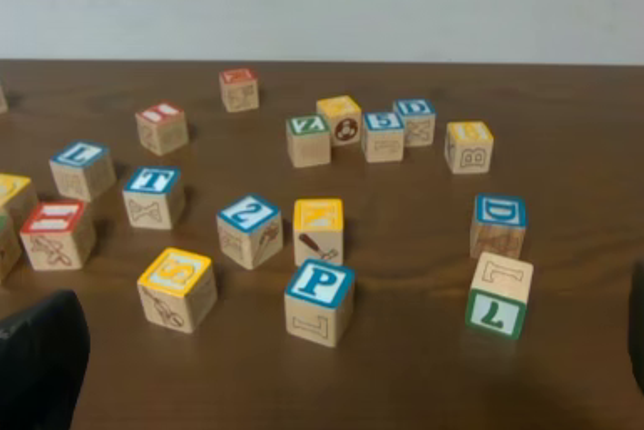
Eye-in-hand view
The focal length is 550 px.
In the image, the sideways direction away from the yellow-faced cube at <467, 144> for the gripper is left.
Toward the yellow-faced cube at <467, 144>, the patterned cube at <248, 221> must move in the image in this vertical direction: up.
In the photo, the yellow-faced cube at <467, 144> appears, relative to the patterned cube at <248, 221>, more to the right.
